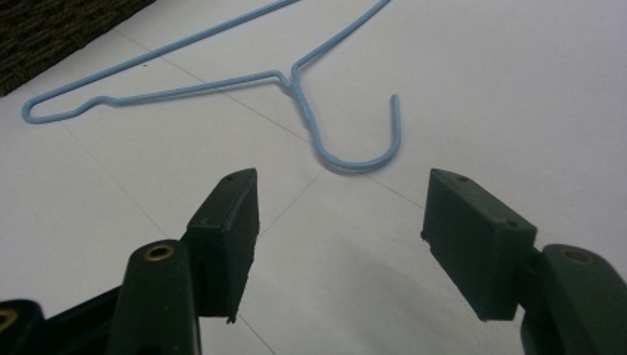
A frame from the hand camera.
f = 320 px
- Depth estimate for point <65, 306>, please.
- About 0.156 m.
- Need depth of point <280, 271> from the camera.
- About 0.150 m.
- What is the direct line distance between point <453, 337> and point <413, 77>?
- About 0.152 m.
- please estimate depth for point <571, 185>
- About 0.149 m.
